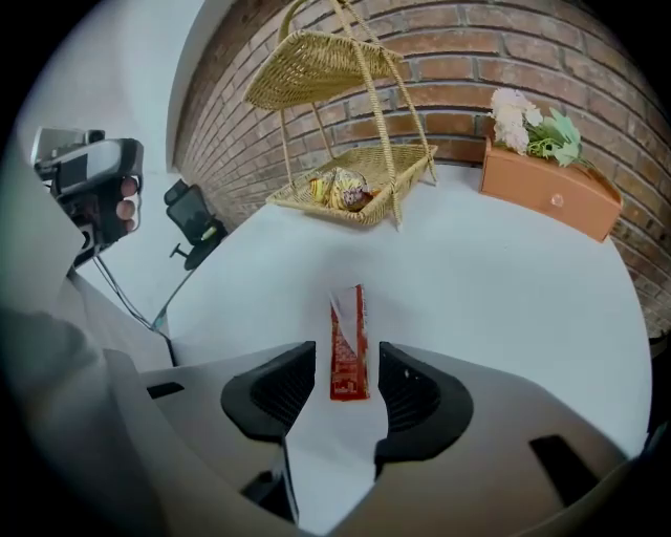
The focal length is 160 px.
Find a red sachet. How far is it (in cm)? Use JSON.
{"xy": [348, 362], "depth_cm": 10.1}
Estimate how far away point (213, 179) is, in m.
0.985
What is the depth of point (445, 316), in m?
0.113
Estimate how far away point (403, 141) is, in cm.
31.0
